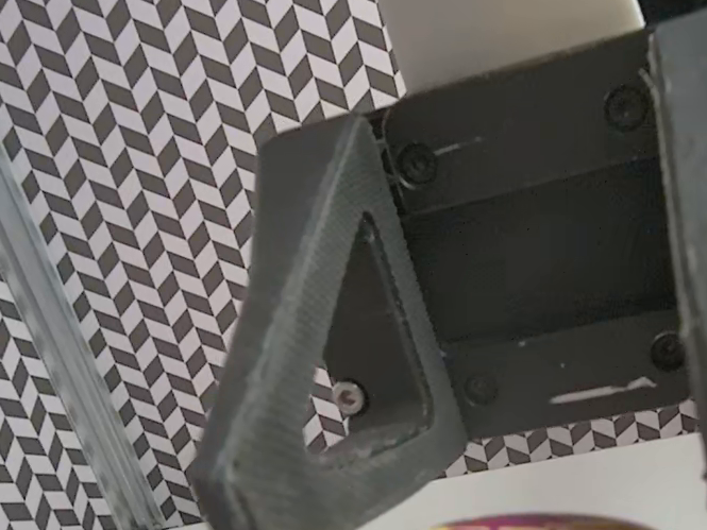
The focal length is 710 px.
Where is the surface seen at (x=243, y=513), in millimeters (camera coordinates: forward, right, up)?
(84, -12, -27)

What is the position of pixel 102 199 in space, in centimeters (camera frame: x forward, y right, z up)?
(78.1, -23.7, 5.5)

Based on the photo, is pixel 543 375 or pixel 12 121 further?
pixel 12 121

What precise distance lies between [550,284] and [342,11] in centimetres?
57.9

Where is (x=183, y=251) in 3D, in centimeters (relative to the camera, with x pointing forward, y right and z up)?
(77.9, -16.2, 0.7)

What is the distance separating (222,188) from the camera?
2.460 feet

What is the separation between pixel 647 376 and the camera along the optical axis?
0.432 feet

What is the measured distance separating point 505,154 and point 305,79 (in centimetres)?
58.8

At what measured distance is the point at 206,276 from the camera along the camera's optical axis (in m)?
0.780

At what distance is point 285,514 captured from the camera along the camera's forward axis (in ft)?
0.292

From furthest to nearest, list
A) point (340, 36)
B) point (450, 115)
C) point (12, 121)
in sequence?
point (12, 121)
point (340, 36)
point (450, 115)

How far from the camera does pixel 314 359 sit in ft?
0.341

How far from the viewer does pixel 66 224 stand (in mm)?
797

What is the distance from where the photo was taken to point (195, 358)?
31.90 inches

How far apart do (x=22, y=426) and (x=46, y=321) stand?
102 mm

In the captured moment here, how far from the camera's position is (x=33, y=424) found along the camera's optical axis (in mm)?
761

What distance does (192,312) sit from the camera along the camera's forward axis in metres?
0.796

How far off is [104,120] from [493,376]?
0.680 metres

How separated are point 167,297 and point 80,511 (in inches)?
8.78

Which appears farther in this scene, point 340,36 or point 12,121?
point 12,121

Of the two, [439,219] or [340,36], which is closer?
[439,219]

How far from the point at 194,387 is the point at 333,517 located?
747mm

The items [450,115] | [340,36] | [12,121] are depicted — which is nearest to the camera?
[450,115]
